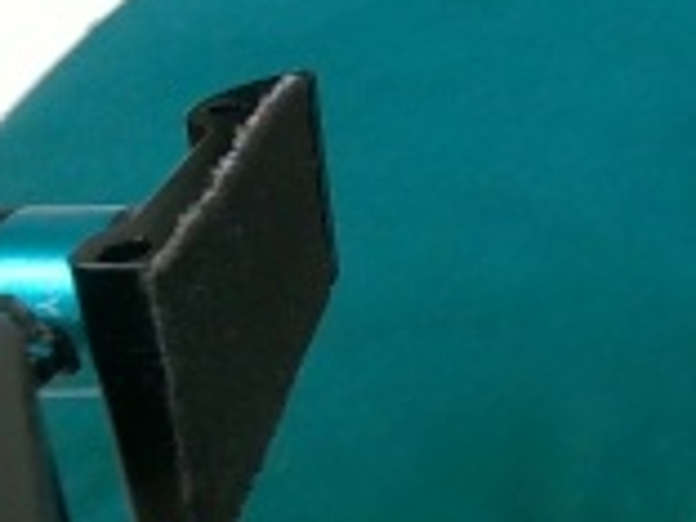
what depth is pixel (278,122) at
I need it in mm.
103 millimeters.
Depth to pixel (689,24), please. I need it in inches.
8 inches.
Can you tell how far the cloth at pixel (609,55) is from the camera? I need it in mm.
203 millimeters.
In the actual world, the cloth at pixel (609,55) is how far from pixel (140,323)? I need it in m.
0.15 meters.
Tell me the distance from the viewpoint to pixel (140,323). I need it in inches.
3 inches.
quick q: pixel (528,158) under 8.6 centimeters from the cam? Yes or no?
No.
